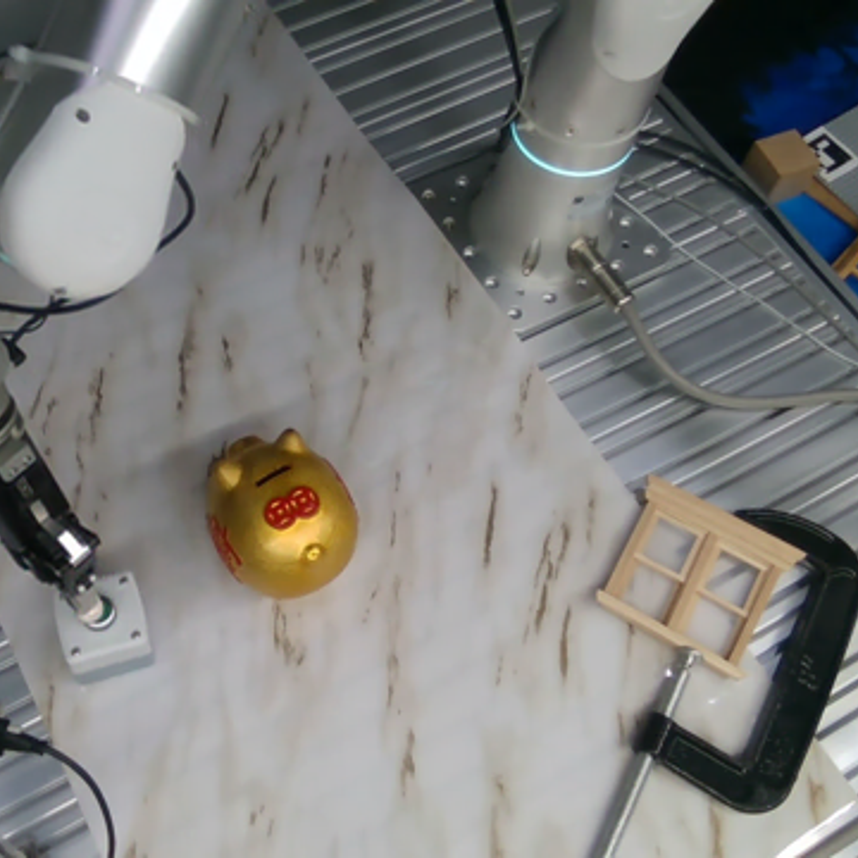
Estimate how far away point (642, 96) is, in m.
1.00
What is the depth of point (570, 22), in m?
0.95
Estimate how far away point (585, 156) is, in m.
1.05
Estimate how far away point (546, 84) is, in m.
1.01
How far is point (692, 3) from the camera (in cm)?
90.4
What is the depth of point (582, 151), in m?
1.05
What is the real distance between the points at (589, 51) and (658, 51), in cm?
5.9
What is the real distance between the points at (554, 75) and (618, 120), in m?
0.07
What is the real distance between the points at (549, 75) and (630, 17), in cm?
11.9
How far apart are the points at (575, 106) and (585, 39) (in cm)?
7.3
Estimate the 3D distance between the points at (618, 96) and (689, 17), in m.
0.09
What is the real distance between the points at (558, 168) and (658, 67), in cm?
13.5
